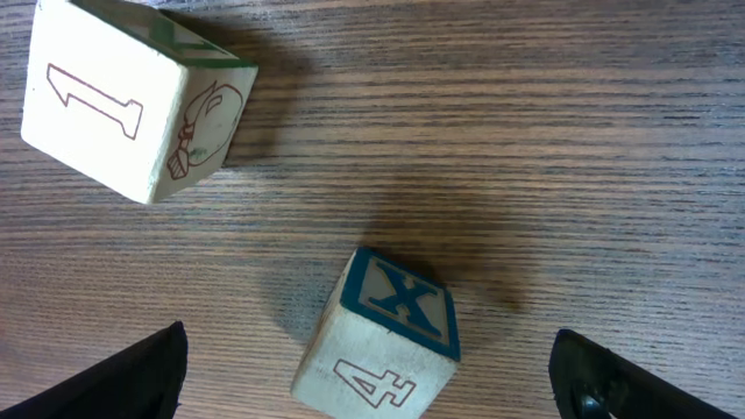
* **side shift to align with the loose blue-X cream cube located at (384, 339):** 0.4 cm to the right
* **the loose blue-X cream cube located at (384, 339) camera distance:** 7.9 cm
